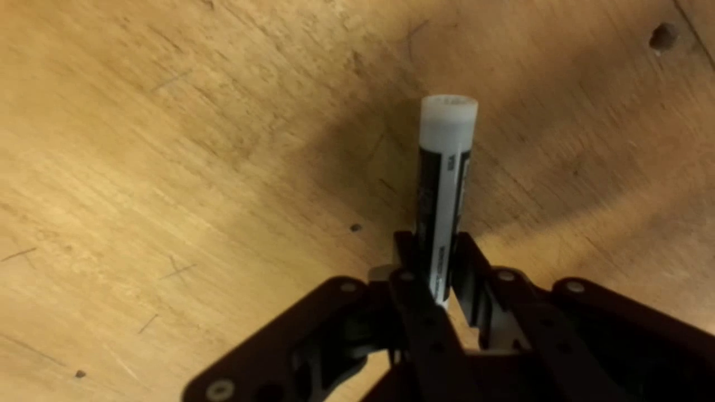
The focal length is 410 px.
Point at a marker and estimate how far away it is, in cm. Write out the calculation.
Location: (444, 183)
Endpoints: (418, 197), (462, 201)
Size in pixels = sqrt((462 - 418)^2 + (201 - 197)^2) = 44 px
Actual size ≈ 1.6 cm
Depth = focal length * actual size / size in pixels = 410 * 1.6 / 44 = 14.9 cm
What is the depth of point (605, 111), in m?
0.157
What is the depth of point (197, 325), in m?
0.204
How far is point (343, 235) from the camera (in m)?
0.181
